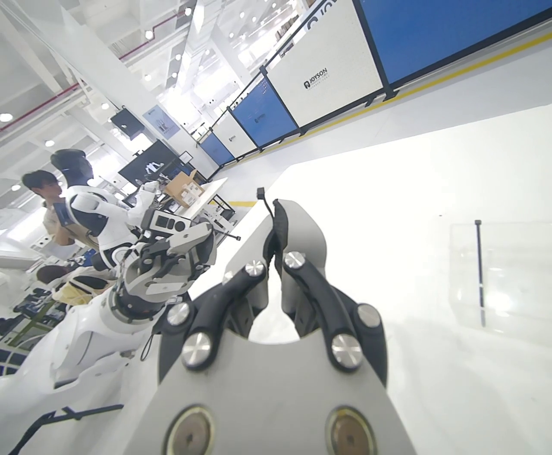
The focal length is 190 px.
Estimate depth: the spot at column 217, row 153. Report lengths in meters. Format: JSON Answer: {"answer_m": 4.407}
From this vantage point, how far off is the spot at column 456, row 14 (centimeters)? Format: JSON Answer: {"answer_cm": 130.4}
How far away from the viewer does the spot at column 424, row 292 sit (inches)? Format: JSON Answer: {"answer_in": 8.9}
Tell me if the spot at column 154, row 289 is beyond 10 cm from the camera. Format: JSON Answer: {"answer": true}
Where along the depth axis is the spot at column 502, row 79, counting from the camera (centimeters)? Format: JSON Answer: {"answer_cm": 115.8}
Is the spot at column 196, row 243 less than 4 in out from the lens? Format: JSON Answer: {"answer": false}
